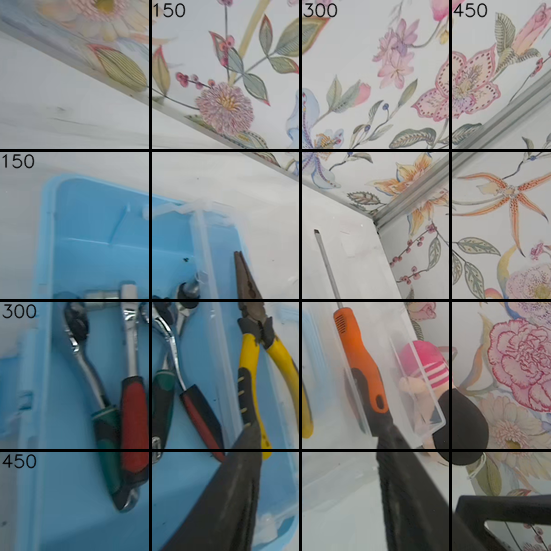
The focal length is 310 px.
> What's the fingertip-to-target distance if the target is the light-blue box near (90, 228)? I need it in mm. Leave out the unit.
282
